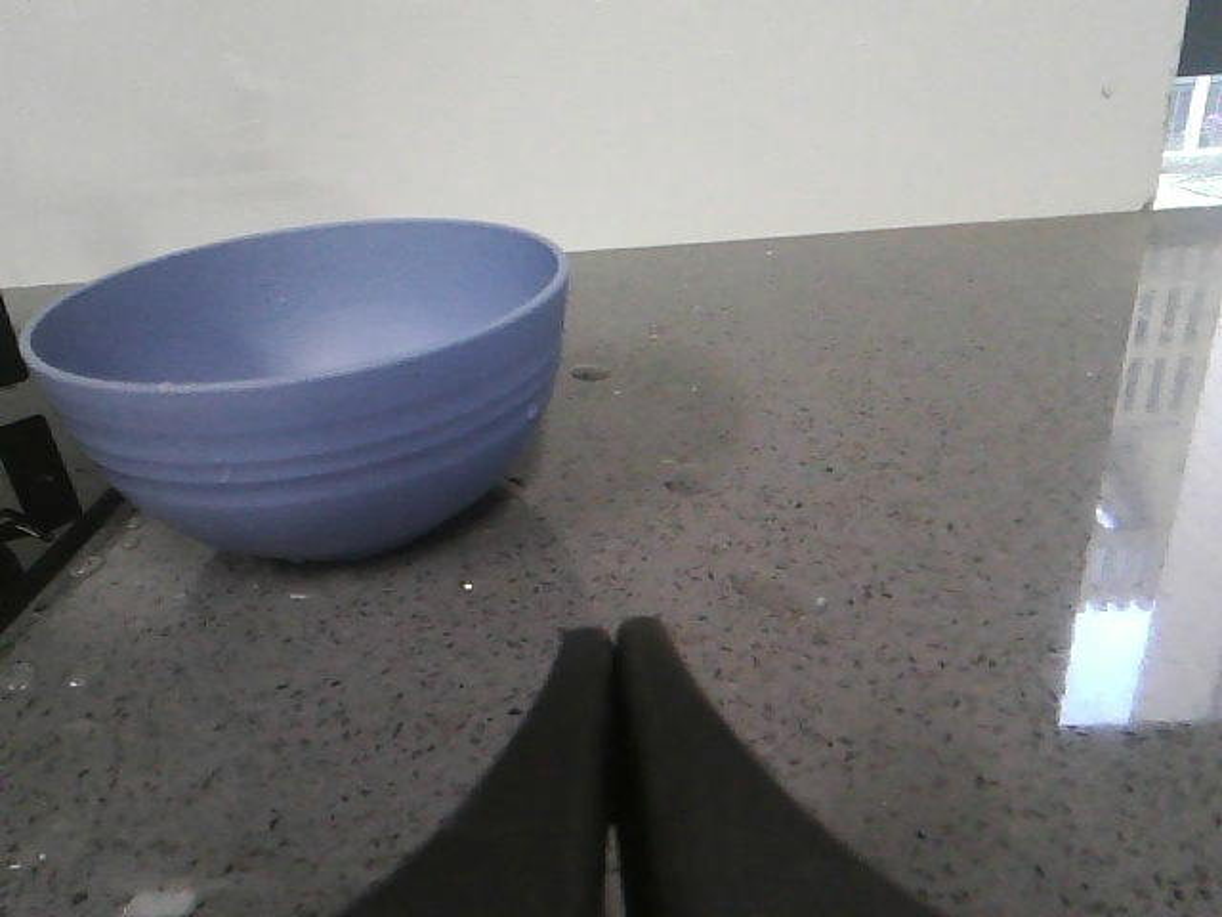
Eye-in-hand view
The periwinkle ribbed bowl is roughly 12.1 centimetres across.
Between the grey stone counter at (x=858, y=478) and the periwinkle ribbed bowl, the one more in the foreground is the periwinkle ribbed bowl.
